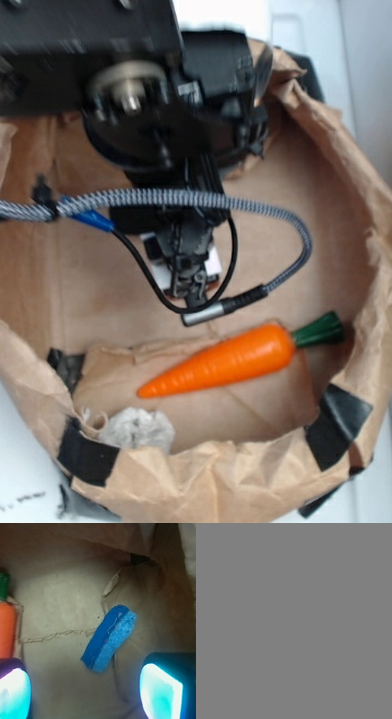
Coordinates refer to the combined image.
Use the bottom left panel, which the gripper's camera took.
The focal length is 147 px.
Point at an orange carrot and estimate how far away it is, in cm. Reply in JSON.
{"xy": [0, 627], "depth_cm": 14.6}
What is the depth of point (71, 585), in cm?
17.4
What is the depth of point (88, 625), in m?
0.169
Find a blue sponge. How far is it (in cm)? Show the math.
Position in the image: (109, 636)
Edge pixels: (88, 668), (129, 608)
Span in pixels = sqrt((129 - 88)^2 + (668 - 608)^2) = 73 px
Real span ≈ 6.8 cm
Distance = focal length * real span / span in pixels = 147 * 6.8 / 73 = 13.7 cm
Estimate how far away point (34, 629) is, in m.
0.169
